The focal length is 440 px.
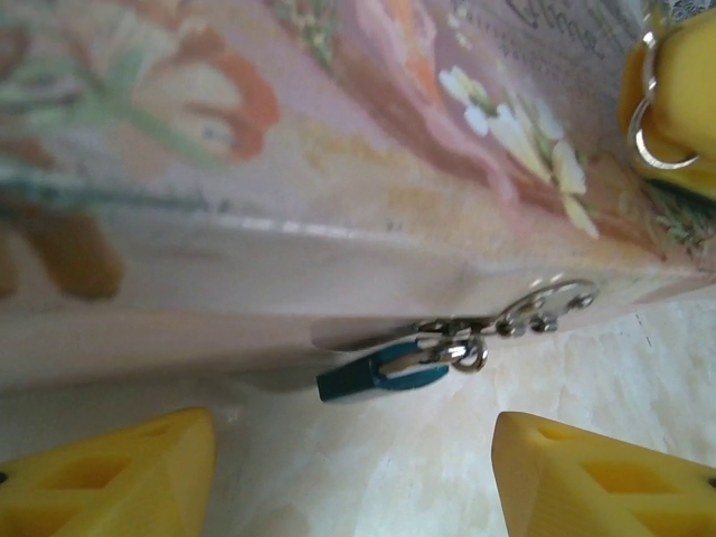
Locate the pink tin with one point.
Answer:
(335, 145)

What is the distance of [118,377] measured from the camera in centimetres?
9.3

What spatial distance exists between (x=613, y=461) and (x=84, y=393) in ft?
0.34

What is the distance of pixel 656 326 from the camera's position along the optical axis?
28.7cm

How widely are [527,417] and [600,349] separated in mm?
178

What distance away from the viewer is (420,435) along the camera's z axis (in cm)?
14.4

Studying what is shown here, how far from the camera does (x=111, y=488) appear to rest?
61 mm

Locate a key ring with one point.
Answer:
(656, 130)

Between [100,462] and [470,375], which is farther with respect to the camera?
[470,375]

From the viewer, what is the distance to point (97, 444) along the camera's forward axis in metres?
0.07

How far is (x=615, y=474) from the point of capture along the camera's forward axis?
7.2 cm

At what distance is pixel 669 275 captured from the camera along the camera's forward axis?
0.288 feet

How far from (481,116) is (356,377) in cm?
6.0

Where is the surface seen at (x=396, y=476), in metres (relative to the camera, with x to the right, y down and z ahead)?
(0.014, 0.062, 0.134)

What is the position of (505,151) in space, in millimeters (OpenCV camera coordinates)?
(23, -18, 66)

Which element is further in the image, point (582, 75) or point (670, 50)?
point (582, 75)

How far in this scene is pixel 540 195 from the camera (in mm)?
67

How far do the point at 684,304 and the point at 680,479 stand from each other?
0.33 meters

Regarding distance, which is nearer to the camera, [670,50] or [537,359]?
[670,50]
